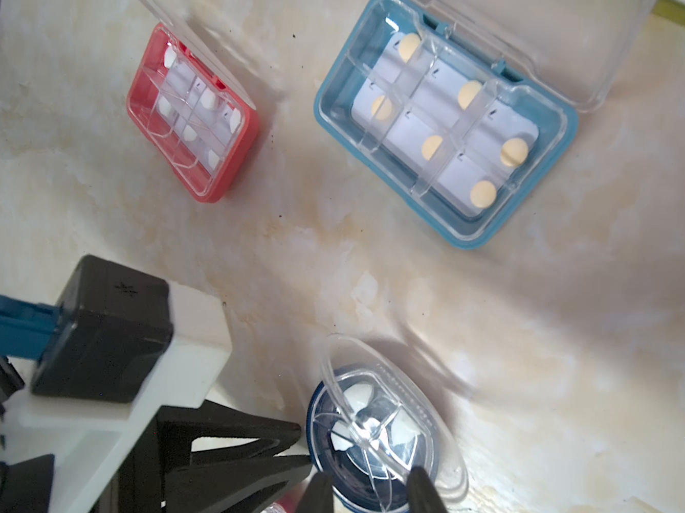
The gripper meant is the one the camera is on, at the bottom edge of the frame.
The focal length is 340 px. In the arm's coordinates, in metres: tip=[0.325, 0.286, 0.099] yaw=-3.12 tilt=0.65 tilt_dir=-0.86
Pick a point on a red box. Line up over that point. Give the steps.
Red box: pixel (198, 121)
Where the gripper would land: (448, 409)
Offset right in the image ≈ -0.166 m
Offset up in the image ≈ 0.165 m
Image right, in the arm's axes = (cos(yaw), sin(yaw)) = (cos(-3.12), sin(-3.12)) = (-1.000, -0.022)
Image up, in the arm's axes = (-sin(yaw), cos(yaw)) = (0.022, -1.000)
Move = offset right × image right + offset up × image up = -0.166 × (-1.000, -0.022) + 0.165 × (0.022, -1.000) = (0.170, -0.161) m
Goal = tip + move = (0.325, 0.286) + (0.170, -0.161) = (0.495, 0.125) m
Length of the move = √(0.170² + (-0.161)²) = 0.234 m
Already lined up (within 0.02 m)? 0.234 ≥ 0.02, so no
